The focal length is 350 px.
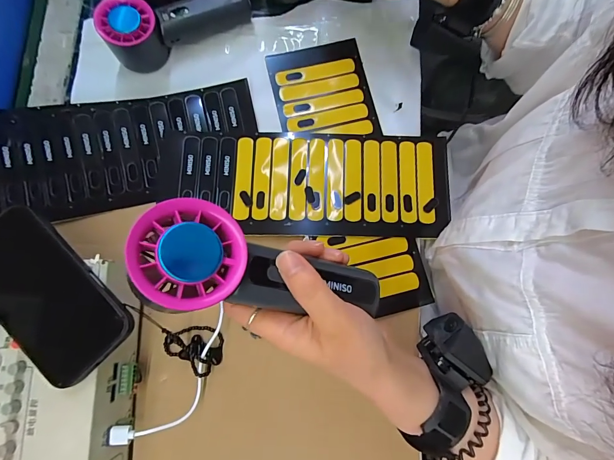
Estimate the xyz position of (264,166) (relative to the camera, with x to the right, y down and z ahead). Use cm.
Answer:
(-4.5, -6.8, 37.4)

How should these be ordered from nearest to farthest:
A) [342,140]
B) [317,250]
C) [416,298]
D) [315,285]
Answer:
[315,285] < [317,250] < [416,298] < [342,140]

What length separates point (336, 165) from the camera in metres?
0.371

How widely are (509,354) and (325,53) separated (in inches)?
13.94

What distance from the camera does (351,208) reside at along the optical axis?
360 millimetres

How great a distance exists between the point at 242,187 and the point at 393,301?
0.197 metres

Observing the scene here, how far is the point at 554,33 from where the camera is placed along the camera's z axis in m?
0.308

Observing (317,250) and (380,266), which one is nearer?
(317,250)

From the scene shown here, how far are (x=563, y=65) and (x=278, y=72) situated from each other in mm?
274

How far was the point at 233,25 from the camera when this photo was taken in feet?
1.350

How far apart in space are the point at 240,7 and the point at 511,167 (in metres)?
0.335

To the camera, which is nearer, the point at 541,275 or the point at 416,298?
the point at 541,275

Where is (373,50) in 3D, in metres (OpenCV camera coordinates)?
(0.078, -0.210, 0.403)

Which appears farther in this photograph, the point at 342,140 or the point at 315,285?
the point at 342,140

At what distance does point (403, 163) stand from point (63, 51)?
420 millimetres

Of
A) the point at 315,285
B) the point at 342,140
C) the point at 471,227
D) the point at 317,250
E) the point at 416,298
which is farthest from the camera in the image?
the point at 342,140

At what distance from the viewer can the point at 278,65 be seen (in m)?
0.396

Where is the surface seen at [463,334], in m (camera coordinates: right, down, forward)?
(0.116, 0.077, 0.250)

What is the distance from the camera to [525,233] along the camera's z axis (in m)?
0.239

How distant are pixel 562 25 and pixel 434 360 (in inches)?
12.66

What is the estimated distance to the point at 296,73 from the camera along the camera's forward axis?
396mm

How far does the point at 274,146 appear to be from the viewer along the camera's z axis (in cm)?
37.7

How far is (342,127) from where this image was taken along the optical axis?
38.4cm
